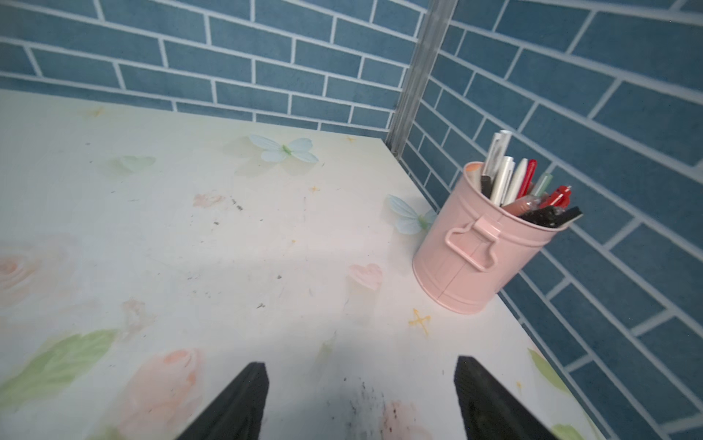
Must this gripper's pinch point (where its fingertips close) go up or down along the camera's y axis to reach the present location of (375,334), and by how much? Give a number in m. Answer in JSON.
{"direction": "down", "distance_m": 0.038}

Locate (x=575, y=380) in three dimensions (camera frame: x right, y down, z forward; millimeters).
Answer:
(249, 161, 276)

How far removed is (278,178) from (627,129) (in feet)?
1.24

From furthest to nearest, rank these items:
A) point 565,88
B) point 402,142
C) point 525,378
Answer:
1. point 402,142
2. point 565,88
3. point 525,378

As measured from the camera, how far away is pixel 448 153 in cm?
44.0

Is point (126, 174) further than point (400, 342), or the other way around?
point (126, 174)

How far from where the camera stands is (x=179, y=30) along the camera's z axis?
35.8 centimetres

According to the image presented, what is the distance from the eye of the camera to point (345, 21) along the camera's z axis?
39.9 cm

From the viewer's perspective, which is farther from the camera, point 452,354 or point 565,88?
point 565,88

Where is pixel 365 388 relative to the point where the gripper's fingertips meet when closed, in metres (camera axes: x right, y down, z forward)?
(0.008, 0.062, 0.089)

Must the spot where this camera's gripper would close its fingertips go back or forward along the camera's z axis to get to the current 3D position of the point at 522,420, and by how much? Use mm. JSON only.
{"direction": "back", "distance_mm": 32}

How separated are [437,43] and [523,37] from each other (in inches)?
6.70

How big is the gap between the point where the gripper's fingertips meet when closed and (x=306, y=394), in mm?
101

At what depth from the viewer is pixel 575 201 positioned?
268mm

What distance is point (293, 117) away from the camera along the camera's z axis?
0.47 meters

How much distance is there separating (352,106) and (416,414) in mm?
465

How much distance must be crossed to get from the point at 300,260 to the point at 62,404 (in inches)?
6.71

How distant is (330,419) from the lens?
0.542 ft

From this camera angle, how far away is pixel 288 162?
0.39 meters

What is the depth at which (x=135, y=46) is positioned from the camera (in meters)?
0.36

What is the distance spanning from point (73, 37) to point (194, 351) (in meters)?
0.45

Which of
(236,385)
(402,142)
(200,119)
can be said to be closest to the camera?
(236,385)

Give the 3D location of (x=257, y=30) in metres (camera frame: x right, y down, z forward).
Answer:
(-0.146, -0.279, 0.378)

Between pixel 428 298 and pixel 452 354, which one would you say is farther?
pixel 428 298

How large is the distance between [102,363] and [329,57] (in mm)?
457

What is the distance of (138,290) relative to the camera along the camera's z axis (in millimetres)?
193

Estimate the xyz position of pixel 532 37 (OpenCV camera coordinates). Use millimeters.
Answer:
(219, -215, 301)
